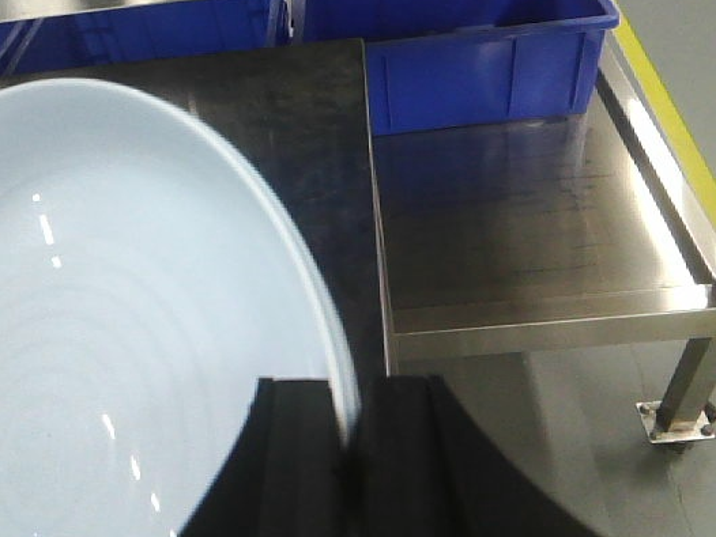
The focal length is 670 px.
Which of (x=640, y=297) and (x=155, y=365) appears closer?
(x=155, y=365)

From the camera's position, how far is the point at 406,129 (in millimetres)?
1138

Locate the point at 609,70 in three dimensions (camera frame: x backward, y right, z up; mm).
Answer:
(-1138, 419, 333)

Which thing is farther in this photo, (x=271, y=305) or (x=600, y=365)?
(x=600, y=365)

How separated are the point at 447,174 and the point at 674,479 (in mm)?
593

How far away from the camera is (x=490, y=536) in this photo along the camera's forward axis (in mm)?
76

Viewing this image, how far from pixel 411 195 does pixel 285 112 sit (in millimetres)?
578

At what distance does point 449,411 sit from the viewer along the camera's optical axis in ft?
0.345

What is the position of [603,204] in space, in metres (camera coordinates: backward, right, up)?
(-0.964, 0.345, 0.091)

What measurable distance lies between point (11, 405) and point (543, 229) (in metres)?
0.849

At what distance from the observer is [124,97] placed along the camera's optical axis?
0.495 feet

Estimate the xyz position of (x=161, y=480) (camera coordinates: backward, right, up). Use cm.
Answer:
(-15.9, -4.5, -4.9)

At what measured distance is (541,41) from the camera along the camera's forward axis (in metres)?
1.004

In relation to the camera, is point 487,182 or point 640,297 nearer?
point 640,297

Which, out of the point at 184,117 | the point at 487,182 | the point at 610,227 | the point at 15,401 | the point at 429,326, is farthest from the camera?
the point at 487,182

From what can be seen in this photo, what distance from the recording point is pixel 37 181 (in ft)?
0.578

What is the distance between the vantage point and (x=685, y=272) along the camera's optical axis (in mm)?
861

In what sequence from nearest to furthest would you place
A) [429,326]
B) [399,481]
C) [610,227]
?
[399,481] < [429,326] < [610,227]

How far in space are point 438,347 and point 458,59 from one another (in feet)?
1.505

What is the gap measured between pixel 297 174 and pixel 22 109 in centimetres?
26.2

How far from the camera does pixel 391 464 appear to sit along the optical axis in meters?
0.095

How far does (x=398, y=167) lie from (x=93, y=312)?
936 mm

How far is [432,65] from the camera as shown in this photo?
1.033m
